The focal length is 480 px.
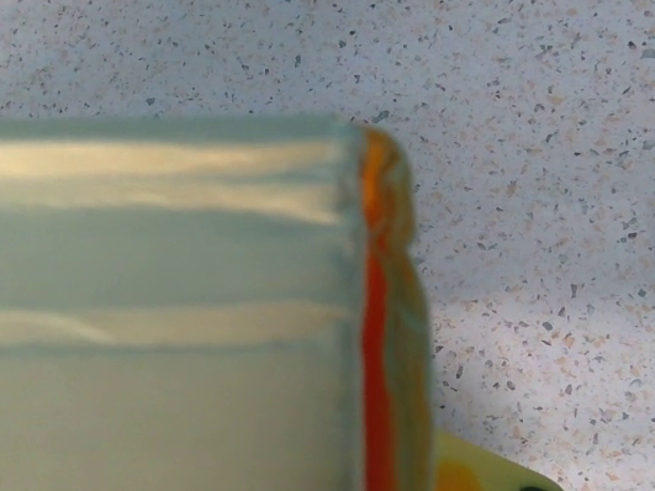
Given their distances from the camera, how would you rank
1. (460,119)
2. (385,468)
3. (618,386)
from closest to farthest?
1. (385,468)
2. (618,386)
3. (460,119)

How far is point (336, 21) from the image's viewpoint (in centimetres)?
21.1

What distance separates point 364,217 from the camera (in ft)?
0.567

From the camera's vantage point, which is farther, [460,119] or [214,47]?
[214,47]

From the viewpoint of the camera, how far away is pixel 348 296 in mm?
151

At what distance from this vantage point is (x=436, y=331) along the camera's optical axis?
17.5 centimetres

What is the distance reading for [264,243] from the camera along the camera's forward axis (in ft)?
0.517

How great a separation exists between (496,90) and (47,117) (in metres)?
0.210

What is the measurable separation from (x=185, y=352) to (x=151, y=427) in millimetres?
21

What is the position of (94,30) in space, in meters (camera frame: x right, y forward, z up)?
(-0.115, 0.244, 0.107)

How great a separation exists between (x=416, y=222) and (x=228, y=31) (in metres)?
0.125

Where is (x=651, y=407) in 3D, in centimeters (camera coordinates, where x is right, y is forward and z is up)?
(10.7, 15.3, -5.4)

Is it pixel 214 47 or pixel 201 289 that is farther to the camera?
pixel 214 47

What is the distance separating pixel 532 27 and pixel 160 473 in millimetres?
200

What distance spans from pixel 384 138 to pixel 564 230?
77mm

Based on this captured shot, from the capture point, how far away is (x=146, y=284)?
0.484ft

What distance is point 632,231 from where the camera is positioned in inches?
6.49

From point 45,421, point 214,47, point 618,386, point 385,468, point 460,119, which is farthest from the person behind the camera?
point 214,47

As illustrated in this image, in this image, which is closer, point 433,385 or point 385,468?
point 385,468

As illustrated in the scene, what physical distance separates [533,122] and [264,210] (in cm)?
10.6

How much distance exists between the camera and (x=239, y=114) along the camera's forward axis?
0.213 meters

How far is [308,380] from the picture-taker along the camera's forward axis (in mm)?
128

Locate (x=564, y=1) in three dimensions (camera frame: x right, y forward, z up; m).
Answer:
(0.093, 0.186, 0.096)
